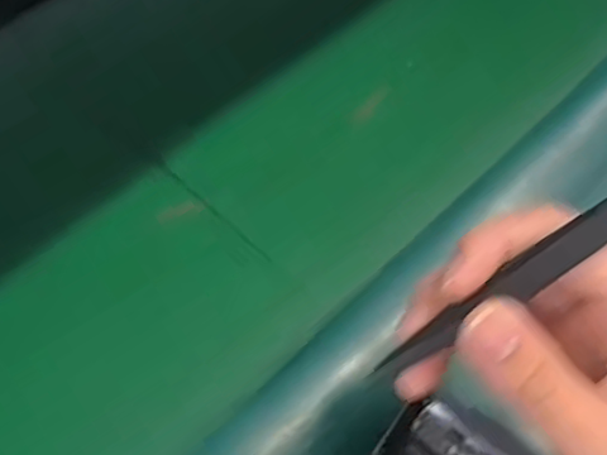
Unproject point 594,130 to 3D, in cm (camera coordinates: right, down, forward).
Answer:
(16.0, -5.3, 41.6)

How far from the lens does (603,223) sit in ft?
0.765

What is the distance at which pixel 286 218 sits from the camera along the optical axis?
41.1 cm

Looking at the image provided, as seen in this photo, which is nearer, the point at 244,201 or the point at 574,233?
the point at 574,233

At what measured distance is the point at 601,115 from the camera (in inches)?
16.79

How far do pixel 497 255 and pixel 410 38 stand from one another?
0.268 metres

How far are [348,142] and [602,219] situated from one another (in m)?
0.218

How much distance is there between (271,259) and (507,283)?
0.584ft

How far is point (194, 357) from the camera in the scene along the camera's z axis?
403mm

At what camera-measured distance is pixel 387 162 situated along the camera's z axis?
1.401 feet

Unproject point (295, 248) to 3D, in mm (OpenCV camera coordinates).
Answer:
(-4, 11, 403)

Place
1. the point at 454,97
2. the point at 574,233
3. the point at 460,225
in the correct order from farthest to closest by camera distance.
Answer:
the point at 454,97
the point at 460,225
the point at 574,233

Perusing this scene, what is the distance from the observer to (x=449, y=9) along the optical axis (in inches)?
18.88

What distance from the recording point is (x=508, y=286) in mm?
241

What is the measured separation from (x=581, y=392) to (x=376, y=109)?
0.818ft

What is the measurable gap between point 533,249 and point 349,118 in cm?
22.2

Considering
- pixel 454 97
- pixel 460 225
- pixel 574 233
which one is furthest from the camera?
pixel 454 97

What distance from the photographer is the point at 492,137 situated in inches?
16.69

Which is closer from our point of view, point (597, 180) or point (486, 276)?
point (486, 276)

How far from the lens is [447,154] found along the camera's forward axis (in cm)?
42.4

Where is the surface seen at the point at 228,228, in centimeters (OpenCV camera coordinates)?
(-4.1, 0.0, 40.3)

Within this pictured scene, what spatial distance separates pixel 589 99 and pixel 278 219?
198mm
